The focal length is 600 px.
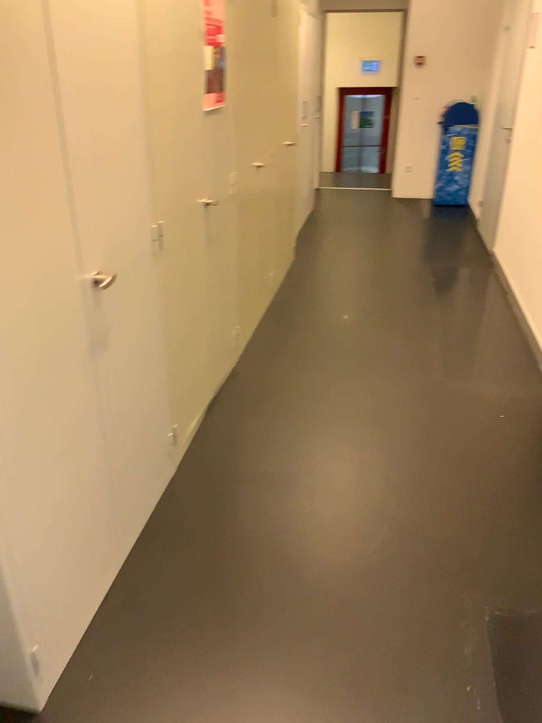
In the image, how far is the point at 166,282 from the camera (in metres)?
2.12

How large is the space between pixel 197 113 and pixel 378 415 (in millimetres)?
1514

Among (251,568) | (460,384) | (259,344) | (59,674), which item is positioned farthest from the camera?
(259,344)

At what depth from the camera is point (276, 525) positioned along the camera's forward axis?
2.13 meters

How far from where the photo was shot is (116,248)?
1.70 metres

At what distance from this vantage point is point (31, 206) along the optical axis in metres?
1.27

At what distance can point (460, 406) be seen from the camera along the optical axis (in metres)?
2.87

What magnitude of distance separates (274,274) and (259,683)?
303cm

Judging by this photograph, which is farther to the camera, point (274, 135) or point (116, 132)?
point (274, 135)

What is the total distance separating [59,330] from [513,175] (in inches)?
154

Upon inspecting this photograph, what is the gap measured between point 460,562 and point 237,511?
78 cm

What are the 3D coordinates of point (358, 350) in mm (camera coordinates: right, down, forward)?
(503, -19, 3418)

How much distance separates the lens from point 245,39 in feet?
9.62

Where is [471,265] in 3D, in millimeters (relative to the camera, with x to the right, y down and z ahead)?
(1669, -729, 4984)

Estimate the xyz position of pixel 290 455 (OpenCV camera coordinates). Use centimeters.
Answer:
(9, 42, 251)

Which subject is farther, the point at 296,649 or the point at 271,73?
the point at 271,73

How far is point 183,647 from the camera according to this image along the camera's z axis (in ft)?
5.51

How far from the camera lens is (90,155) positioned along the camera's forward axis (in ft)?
4.93

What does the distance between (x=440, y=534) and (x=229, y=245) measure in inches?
64.8

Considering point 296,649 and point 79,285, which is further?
point 296,649

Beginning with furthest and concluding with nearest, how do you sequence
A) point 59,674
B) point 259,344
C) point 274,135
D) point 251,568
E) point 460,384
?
point 274,135
point 259,344
point 460,384
point 251,568
point 59,674

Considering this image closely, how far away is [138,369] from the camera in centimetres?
195

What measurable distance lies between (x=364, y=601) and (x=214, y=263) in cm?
158
